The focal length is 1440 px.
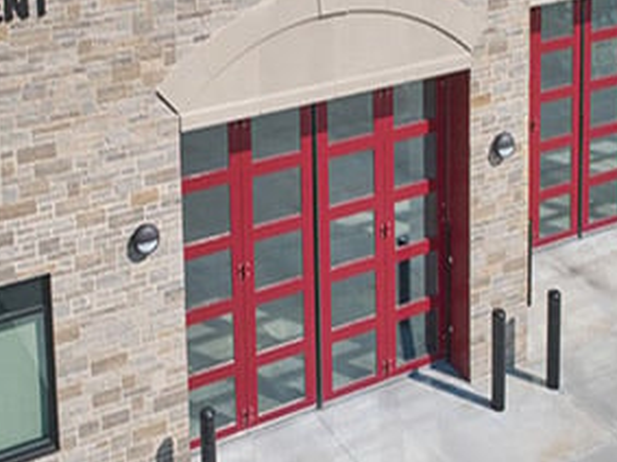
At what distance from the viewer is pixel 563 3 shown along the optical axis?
710 inches

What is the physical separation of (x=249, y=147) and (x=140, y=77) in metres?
1.84

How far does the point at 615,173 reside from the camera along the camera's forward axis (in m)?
19.3

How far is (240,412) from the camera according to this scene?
48.0ft

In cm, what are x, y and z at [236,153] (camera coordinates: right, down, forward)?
(-70, -76, 1404)

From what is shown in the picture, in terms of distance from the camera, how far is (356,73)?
1406cm

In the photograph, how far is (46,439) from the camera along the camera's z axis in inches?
509

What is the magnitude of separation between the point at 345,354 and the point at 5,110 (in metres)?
5.11

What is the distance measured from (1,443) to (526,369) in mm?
6019

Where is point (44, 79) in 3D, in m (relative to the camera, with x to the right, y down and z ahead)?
(-2.21, -1.27, 12.04)

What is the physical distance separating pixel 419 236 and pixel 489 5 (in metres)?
2.61

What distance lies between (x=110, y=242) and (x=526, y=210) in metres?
5.07

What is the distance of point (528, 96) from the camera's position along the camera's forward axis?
644 inches

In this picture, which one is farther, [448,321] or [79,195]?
[448,321]

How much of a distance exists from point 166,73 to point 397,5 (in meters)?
2.65

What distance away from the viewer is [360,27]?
13935 mm

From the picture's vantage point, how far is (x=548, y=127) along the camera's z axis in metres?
18.4

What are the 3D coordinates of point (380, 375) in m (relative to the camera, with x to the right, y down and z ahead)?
(0.78, 1.56, 15.60)

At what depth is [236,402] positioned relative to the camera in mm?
14596
